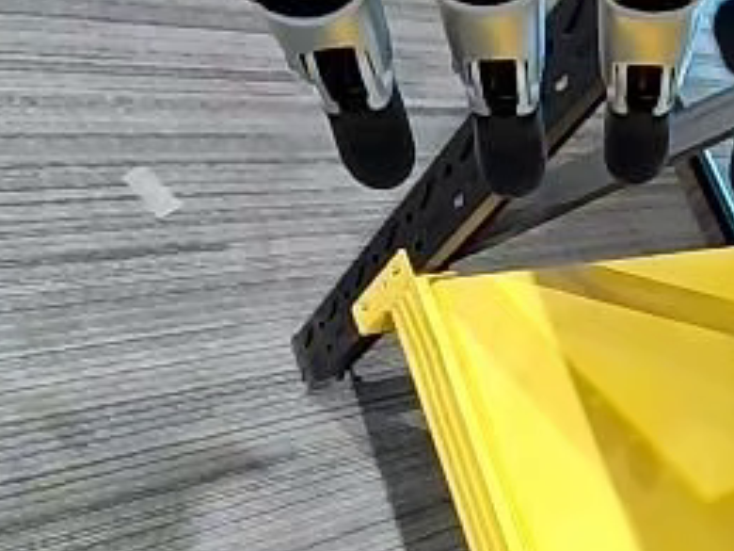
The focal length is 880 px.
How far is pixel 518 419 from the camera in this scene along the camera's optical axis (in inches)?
19.58

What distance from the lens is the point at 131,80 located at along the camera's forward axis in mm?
784

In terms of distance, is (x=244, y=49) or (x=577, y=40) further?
(x=244, y=49)

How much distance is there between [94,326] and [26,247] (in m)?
0.071

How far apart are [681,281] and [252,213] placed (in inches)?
13.80

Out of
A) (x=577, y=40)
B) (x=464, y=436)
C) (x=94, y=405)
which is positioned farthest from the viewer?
(x=94, y=405)

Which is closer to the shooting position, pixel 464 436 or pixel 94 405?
pixel 464 436

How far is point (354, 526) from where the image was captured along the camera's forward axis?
0.653 metres

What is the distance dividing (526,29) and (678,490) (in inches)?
16.99

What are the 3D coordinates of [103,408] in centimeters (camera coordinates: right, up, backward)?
(-17.1, -9.2, -63.7)

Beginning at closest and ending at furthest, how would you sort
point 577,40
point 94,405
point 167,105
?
point 577,40, point 94,405, point 167,105

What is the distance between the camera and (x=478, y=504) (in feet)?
1.537

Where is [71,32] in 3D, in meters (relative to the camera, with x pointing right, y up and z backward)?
(-0.221, 0.185, -0.785)

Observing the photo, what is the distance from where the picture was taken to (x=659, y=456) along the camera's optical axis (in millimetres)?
527

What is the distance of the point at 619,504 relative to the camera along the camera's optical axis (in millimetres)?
496

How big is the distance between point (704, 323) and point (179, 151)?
436mm

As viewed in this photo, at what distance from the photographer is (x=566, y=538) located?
46.9 cm

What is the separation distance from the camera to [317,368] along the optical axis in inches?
26.52

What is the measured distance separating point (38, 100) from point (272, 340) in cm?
24.4

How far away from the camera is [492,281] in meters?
0.538

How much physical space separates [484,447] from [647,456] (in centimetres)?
12.5

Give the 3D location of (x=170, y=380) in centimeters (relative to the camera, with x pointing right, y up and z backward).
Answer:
(-13.4, -7.6, -66.3)
